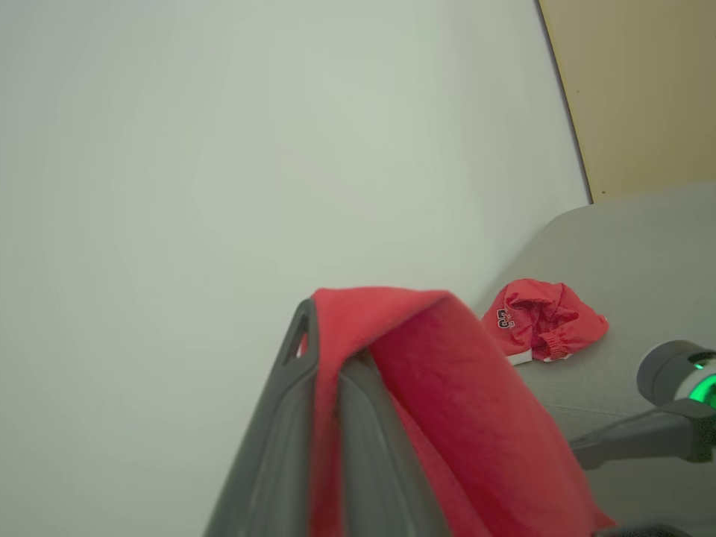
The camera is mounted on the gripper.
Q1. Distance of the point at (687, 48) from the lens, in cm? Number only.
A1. 137.8

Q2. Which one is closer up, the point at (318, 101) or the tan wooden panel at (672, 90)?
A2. point at (318, 101)

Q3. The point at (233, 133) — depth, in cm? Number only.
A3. 54.0

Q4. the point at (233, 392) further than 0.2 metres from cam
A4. yes

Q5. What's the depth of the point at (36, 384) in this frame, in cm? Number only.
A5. 35.4

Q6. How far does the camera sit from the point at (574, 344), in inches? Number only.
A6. 21.8

